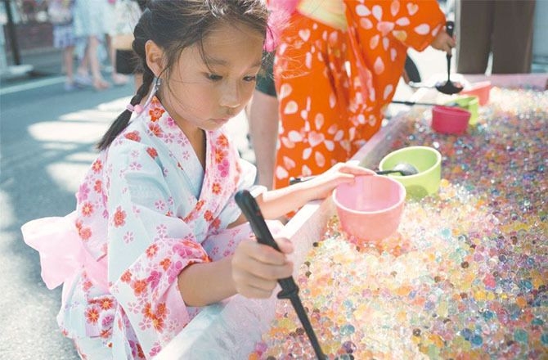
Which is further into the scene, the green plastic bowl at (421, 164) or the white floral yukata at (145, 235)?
the green plastic bowl
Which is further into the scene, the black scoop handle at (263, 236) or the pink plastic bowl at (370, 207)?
the pink plastic bowl
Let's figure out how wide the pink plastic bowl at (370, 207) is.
around 0.4 ft
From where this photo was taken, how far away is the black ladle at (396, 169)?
around 5.3 ft
